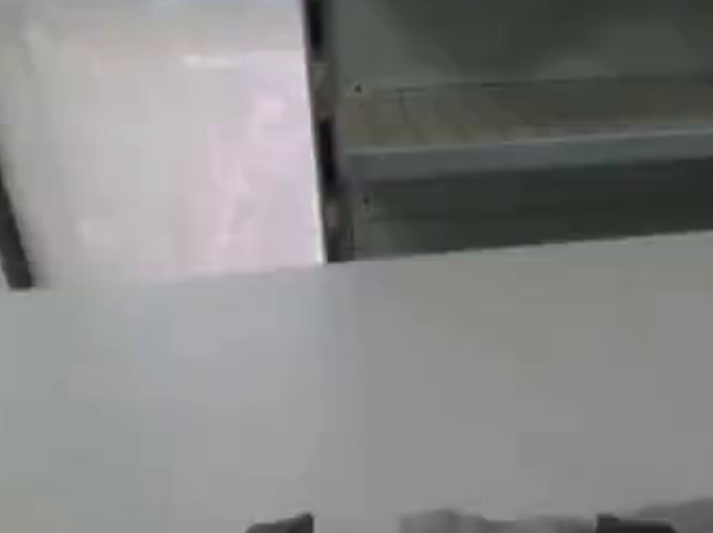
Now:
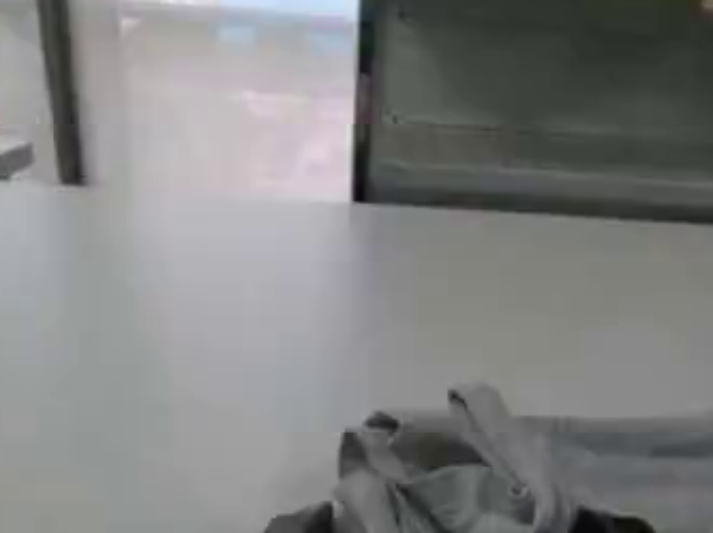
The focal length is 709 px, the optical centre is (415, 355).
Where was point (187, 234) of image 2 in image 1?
[89, 379]
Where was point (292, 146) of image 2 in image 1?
[242, 130]
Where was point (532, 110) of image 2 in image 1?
[513, 56]
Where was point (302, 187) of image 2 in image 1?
[261, 175]
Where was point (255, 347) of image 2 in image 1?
out of view
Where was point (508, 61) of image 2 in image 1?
[480, 1]
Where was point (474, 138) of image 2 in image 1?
[452, 99]
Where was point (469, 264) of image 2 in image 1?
[535, 377]
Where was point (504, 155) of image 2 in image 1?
[493, 119]
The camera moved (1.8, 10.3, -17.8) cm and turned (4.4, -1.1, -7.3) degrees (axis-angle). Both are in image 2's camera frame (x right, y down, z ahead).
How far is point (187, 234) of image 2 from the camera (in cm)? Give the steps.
Same point in image 1: (89, 379)
Lens distortion: small
Without the rotation = (89, 379) rotated by (-4.4, 1.1, 7.3) degrees = (100, 393)
Shift in y = 393 − 234 = 159 px
Pixels from centre = 393 − 355 = 38 px
Depth = (focal length × move down − pixels from centre × move ahead) / shift = (709 × 10.3 − 38 × (-17.8)) / 159 = (7302.7 − (-676.4)) / 159 = 7979.1 / 159 = 50.2 cm
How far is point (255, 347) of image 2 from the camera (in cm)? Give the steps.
Same point in image 1: out of view, so can't triangulate
Estimated depth ≈ 34.5 cm
